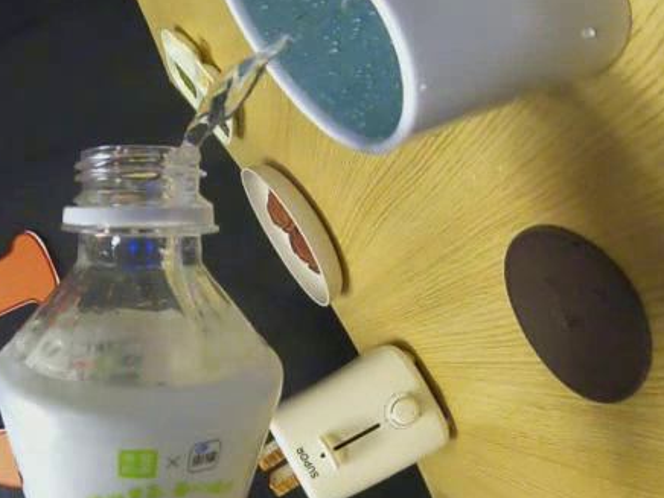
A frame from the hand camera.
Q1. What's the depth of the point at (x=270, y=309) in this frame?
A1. ~29 inches

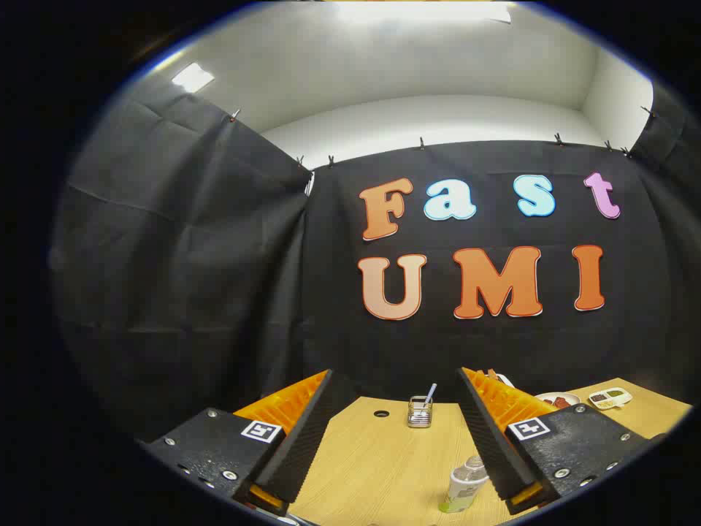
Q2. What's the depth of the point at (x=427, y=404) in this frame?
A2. ~22 inches

